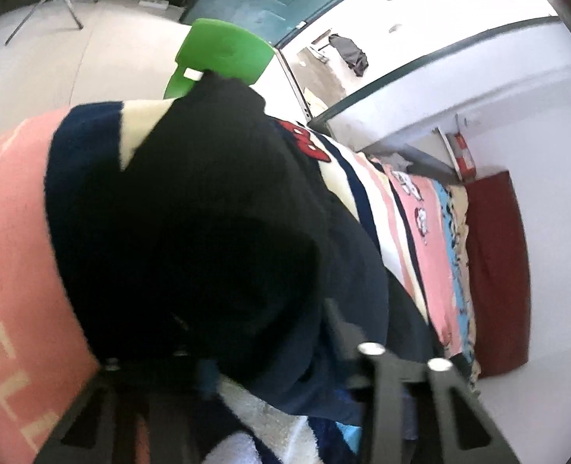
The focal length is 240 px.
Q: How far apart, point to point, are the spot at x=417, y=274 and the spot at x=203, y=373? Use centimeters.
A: Just about 41.6cm.
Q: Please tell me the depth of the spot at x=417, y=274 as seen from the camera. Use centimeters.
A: Its depth is about 38.0cm.
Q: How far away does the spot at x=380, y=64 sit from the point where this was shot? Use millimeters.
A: Its depth is about 1593mm.
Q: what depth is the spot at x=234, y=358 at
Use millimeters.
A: Its depth is about 78mm.
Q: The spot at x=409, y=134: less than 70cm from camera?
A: No.
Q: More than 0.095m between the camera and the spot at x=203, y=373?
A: No.
